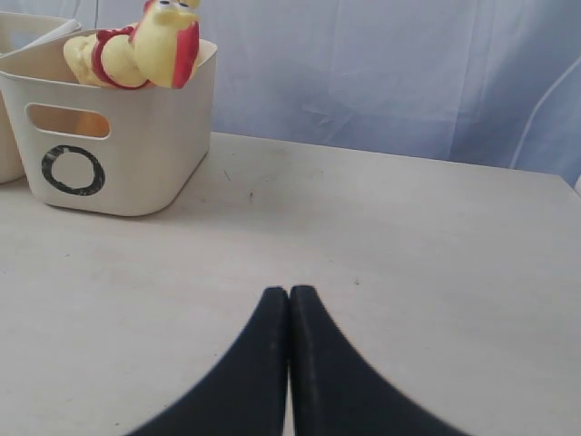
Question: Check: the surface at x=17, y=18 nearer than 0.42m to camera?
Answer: no

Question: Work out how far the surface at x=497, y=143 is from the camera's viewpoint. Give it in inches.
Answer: 31.3in

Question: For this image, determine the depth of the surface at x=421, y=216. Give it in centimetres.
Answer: 55.4cm

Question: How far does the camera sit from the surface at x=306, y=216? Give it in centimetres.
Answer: 52.6cm

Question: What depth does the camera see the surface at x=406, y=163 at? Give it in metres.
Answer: 0.685m

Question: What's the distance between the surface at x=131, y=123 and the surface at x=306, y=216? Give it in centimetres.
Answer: 22.0cm

